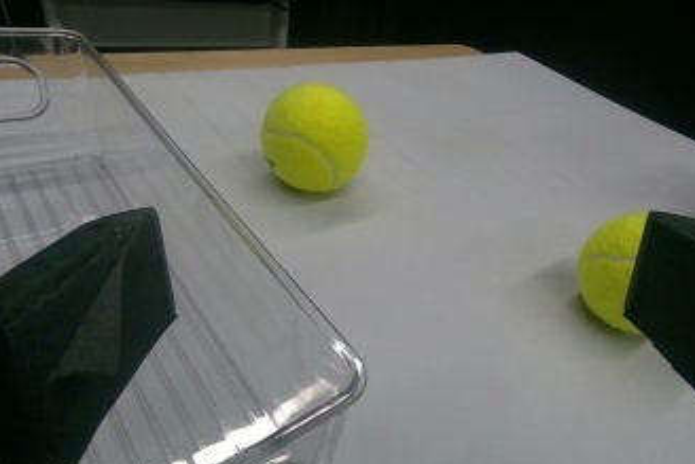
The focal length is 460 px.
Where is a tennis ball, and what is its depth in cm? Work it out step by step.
Location: (312, 126)
Edge pixels: (314, 83), (314, 191)
Span in pixels = 191 − 83 = 108 px
Physical span ≈ 6.4 cm
Distance = focal length × physical span ÷ span in pixels = 460 × 6.4 ÷ 108 = 27.3 cm
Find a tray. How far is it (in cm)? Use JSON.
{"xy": [54, 155], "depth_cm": 26.8}
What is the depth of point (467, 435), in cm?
19.1
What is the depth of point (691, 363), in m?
0.077
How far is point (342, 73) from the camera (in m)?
0.487
